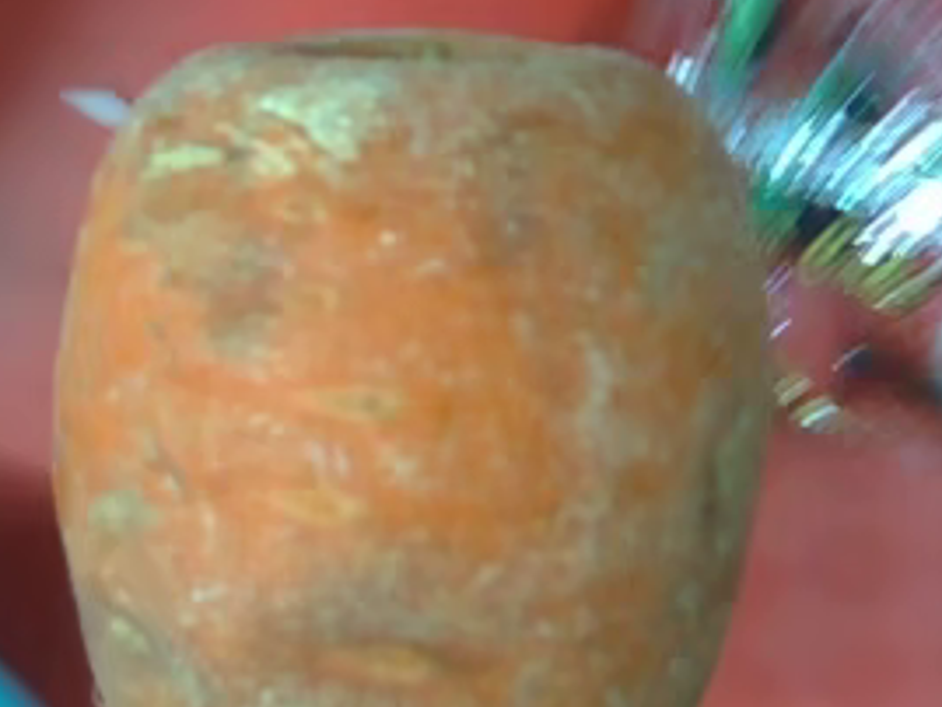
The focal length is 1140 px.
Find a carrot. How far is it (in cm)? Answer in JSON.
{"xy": [414, 383], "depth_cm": 5.8}
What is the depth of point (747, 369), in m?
0.067
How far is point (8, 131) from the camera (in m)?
0.142
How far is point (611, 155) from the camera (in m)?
0.060
